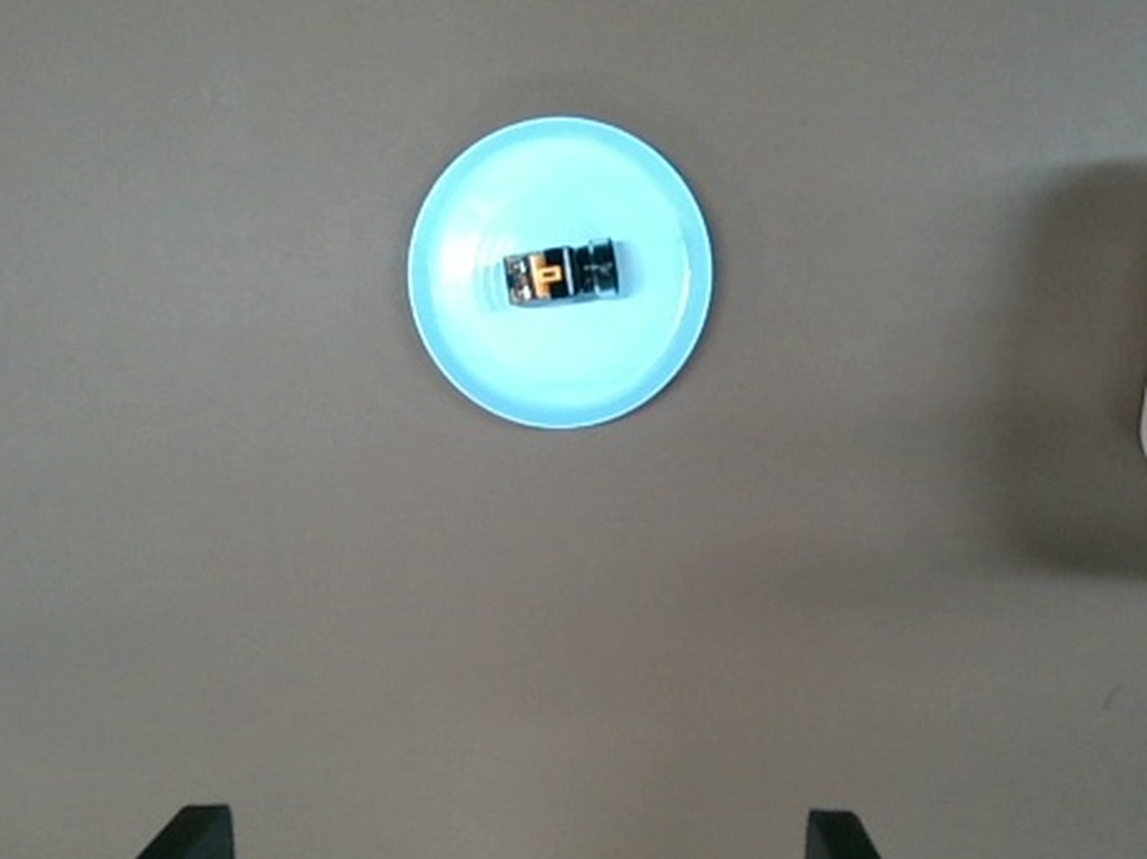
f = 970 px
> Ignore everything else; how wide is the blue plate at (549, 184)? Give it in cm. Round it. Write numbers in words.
eighteen centimetres
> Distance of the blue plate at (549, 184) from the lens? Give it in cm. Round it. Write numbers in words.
fifty-nine centimetres
